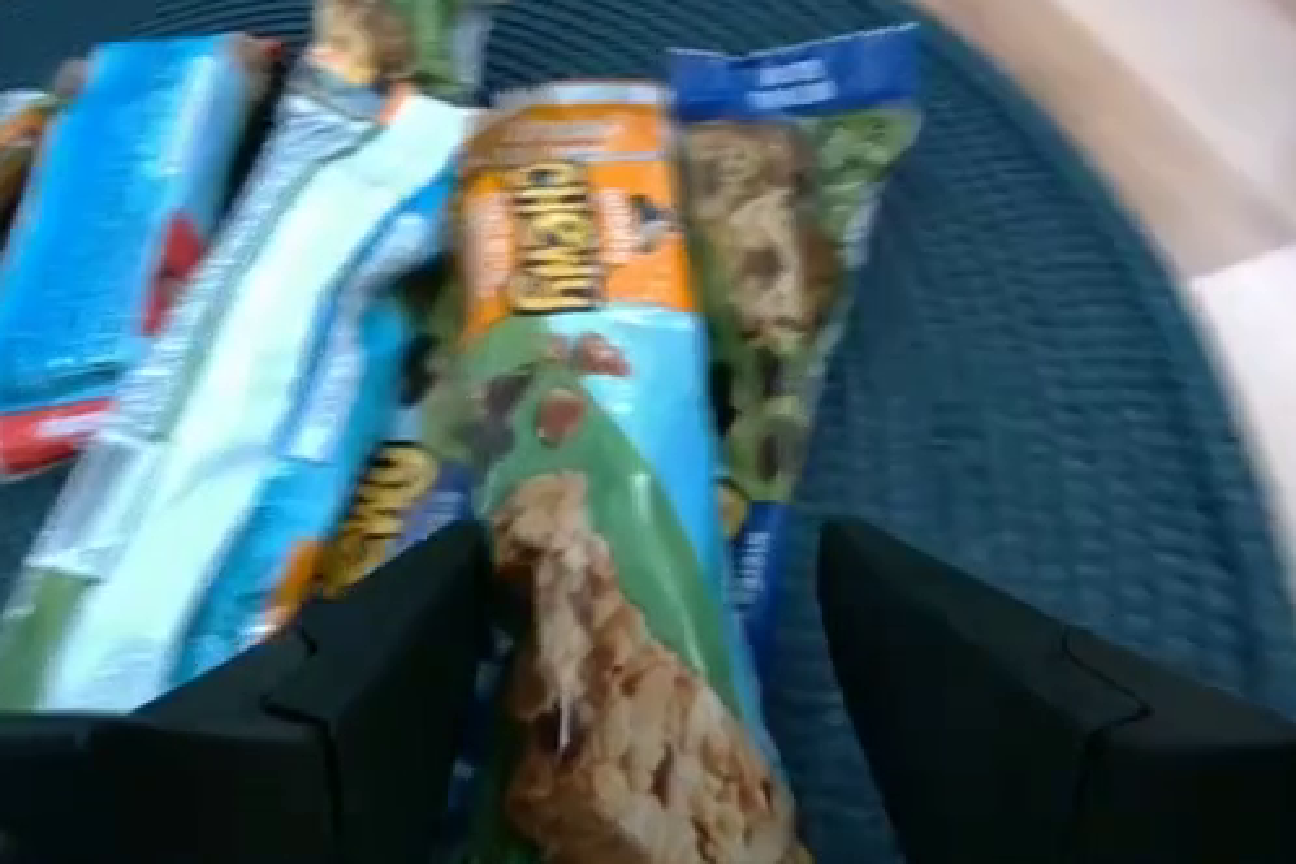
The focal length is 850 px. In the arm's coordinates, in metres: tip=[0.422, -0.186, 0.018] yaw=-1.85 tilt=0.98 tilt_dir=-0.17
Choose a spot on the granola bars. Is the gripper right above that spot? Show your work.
Granola bars: pixel (599, 459)
Where the gripper would land: (656, 562)
Error right in the image: about -0.005 m
Error up in the image: about 0.004 m
Image right, in the arm's axes = (cos(yaw), sin(yaw)) = (cos(-1.85), sin(-1.85)) = (-0.276, -0.961)
Image up, in the arm's axes = (-sin(yaw), cos(yaw)) = (0.961, -0.276)
Move = error right * image right + error up * image up = -0.005 * (-0.276, -0.961) + 0.004 * (0.961, -0.276) = (0.005, 0.004) m
Goal = tip + move = (0.422, -0.186) + (0.005, 0.004) = (0.427, -0.182) m
Distance to move = sqrt(0.005^2 + 0.004^2) = 0.006 m
Lined up (within 0.02 m)? 0.006 < 0.02, so yes
